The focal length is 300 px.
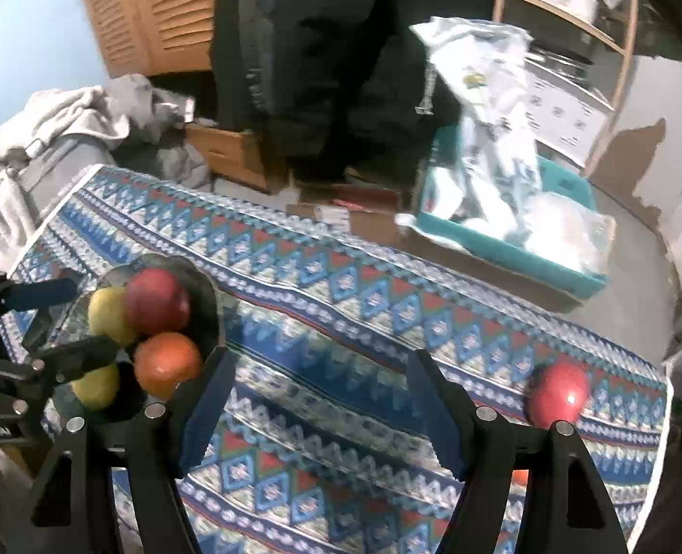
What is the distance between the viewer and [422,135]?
0.462 m

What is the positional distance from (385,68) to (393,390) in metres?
0.494

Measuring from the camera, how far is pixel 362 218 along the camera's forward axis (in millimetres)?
653

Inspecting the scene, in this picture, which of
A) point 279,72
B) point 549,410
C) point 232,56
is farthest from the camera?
point 232,56

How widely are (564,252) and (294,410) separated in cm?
44.7

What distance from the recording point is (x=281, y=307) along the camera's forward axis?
0.276 m

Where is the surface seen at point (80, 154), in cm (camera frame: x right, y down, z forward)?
(-53.5, -26.0, 39.5)

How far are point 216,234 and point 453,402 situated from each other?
34.1 cm

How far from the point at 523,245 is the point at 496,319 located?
0.611 ft

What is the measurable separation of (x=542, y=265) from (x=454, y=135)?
27.6cm

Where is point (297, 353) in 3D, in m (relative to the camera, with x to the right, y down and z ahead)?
(-0.039, 0.069, 0.258)

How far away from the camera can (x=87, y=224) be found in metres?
0.365

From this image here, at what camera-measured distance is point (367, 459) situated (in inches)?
8.80

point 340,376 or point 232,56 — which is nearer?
point 340,376

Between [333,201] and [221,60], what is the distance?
438 mm

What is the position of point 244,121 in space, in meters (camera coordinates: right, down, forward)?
(-0.198, -0.327, 0.534)

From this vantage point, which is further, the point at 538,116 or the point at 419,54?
the point at 538,116

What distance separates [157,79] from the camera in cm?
65.8

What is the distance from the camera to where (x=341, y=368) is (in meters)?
0.260

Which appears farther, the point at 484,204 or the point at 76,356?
the point at 484,204

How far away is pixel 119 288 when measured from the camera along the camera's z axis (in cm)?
26.7

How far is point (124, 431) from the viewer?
61 mm

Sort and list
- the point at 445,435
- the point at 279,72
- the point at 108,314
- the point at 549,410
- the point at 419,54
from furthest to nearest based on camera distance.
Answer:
the point at 279,72 > the point at 419,54 > the point at 108,314 > the point at 549,410 > the point at 445,435
